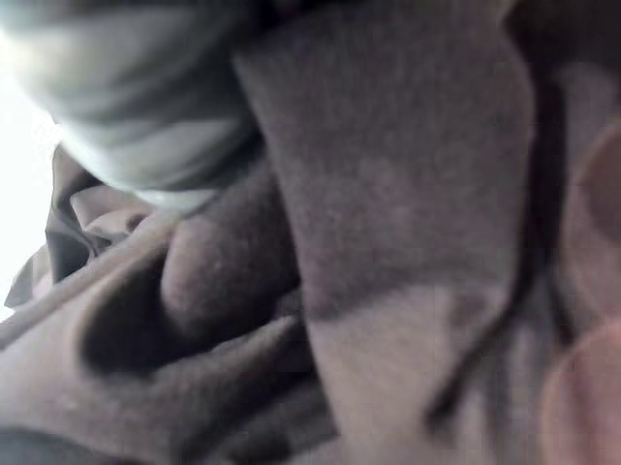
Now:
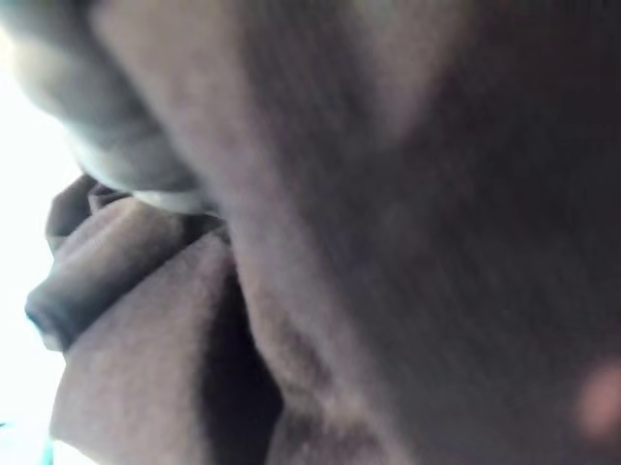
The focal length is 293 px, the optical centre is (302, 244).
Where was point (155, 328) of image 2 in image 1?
out of view
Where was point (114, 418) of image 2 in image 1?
out of view
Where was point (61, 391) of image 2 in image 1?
out of view
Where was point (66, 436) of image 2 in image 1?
out of view
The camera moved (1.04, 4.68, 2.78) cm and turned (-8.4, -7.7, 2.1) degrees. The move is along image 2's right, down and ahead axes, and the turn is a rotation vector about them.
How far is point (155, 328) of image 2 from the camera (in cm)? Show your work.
Match in image 1: out of view, so can't triangulate
Depth ≈ 5.8 cm
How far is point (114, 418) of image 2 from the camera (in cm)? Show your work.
Match in image 1: out of view, so can't triangulate
Depth ≈ 5.5 cm
